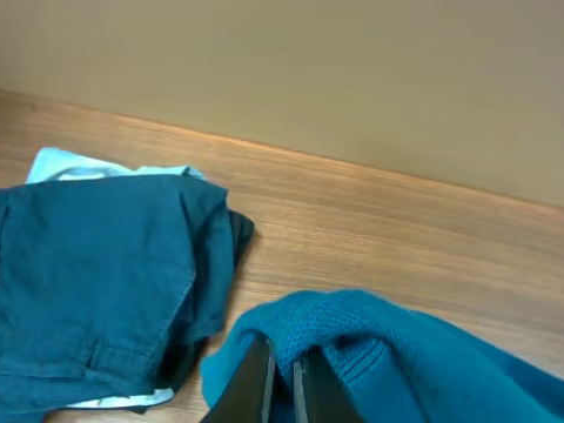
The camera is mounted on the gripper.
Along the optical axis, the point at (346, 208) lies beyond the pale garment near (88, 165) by 0.08m.
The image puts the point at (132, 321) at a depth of 0.39m.
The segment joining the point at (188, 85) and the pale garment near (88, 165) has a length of 0.18m.
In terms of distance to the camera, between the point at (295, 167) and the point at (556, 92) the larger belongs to the point at (295, 167).
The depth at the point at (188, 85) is 0.56m.
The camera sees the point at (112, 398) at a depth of 0.40m.
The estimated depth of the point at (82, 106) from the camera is 0.63m.
